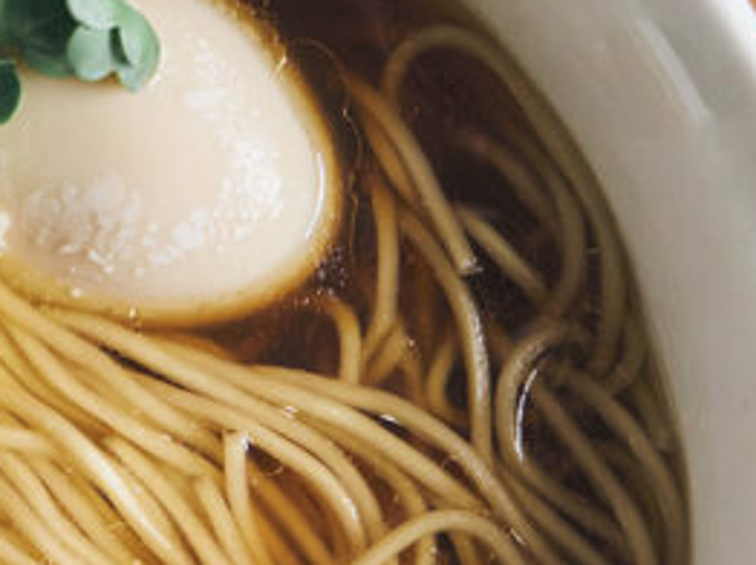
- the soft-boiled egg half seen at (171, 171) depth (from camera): 34.9 cm
